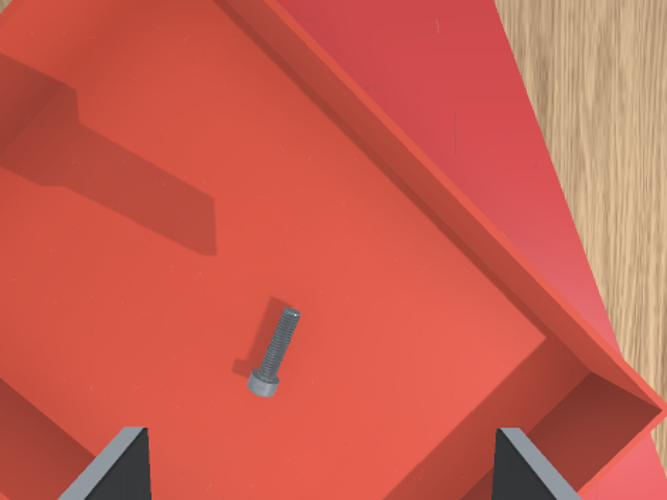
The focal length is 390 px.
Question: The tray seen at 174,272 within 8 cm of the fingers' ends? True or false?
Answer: false

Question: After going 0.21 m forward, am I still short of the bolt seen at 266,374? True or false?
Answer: false

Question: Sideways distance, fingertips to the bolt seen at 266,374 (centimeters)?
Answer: left by 3.0 cm

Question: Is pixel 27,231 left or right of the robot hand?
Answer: left

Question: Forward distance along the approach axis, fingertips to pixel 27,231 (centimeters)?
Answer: about 11.1 cm

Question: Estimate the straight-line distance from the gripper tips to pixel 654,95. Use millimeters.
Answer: about 255 mm

